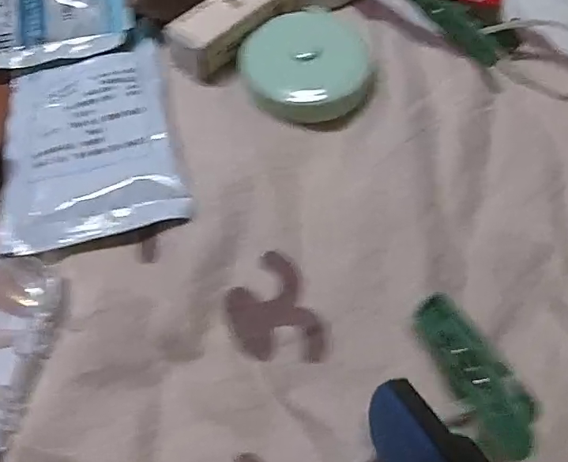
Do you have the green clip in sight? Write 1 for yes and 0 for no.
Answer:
1
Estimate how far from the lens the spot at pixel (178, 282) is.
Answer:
14.4 cm
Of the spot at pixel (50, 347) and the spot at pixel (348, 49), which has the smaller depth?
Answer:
the spot at pixel (50, 347)
